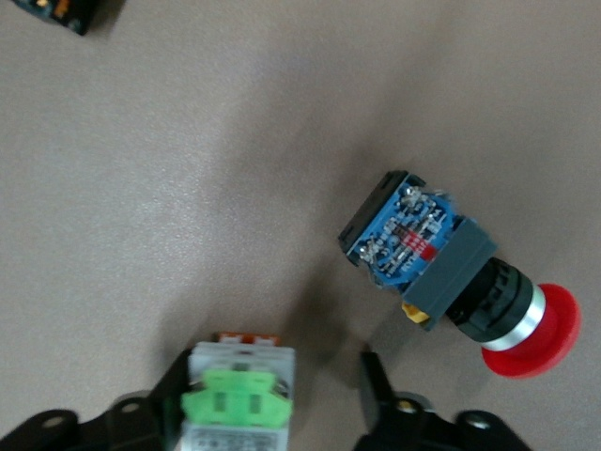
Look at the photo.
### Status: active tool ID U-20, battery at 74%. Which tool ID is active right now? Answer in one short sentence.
The active tool ID is U-20.

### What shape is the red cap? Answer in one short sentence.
The red cap is round, like a mushroom head.

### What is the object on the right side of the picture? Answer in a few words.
A red push button switch

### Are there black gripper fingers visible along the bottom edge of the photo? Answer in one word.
Yes

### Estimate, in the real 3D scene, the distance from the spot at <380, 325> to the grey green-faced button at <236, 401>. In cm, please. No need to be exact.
about 6 centimeters

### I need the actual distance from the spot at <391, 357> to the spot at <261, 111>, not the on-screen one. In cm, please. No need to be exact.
about 11 centimeters

